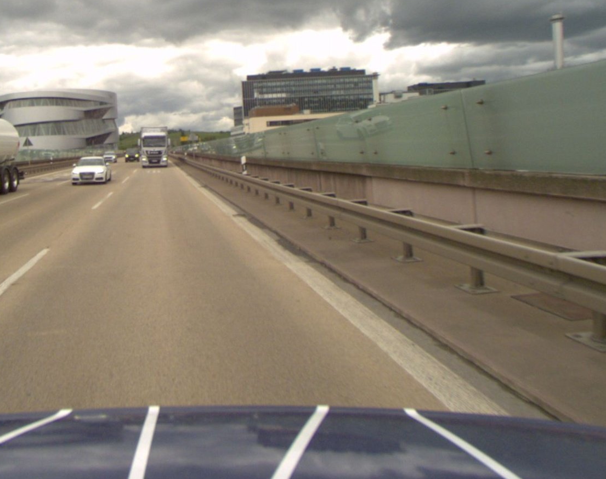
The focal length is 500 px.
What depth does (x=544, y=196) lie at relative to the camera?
5.82 metres

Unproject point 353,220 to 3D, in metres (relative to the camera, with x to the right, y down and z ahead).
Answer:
(0.57, -0.27, 7.26)

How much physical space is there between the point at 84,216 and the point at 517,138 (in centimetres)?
996

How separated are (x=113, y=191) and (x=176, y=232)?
36.5ft

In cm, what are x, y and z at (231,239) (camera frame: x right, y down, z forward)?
(-138, 2, 936)

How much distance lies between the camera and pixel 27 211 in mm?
13410

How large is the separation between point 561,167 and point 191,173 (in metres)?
28.4

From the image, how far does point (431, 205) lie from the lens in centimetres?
809

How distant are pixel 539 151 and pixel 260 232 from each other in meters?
5.41

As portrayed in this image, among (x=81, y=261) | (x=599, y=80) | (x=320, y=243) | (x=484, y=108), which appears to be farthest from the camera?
(x=320, y=243)

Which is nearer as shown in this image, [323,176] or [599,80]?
[599,80]

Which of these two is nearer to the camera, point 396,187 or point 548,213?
point 548,213

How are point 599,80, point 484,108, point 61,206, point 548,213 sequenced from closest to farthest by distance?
point 599,80 → point 548,213 → point 484,108 → point 61,206

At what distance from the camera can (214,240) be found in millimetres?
9293

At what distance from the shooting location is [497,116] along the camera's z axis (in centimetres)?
649

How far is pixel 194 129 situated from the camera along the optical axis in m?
38.9

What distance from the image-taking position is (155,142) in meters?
43.4

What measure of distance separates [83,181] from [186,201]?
32.9 ft

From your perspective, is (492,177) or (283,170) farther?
(283,170)

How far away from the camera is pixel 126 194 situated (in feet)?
60.7

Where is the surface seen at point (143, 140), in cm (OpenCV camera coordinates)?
(-1452, -880, 4311)

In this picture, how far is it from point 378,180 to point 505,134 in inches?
121

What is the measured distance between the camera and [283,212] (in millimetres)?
12172
